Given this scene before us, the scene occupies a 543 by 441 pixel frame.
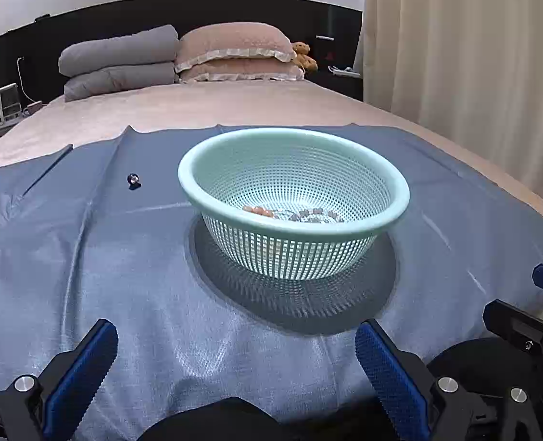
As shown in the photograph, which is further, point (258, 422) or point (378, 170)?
point (378, 170)

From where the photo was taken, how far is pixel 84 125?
67.3 centimetres

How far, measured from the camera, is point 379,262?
0.28 metres

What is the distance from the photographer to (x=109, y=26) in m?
1.31

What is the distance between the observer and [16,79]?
3.978 feet

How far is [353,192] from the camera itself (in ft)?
1.06

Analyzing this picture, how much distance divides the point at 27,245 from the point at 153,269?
16.1cm

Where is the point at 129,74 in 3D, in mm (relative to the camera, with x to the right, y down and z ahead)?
(-668, -729, 1205)

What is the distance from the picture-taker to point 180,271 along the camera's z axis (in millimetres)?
246

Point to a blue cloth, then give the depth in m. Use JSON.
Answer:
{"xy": [53, 272], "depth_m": 0.219}

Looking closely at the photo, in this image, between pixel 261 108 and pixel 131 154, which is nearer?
pixel 131 154

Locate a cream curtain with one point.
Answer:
(476, 60)

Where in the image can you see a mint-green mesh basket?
[395,207]

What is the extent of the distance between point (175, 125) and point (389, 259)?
1.727 feet

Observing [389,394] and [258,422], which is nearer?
[389,394]

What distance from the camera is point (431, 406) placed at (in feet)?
0.20

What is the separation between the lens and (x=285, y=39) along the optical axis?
57.26 inches

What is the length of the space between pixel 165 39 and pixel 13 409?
5.217 ft

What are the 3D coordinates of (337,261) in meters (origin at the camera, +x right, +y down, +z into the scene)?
(0.051, 0.031, 0.222)

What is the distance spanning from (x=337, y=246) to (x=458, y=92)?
1.35 metres
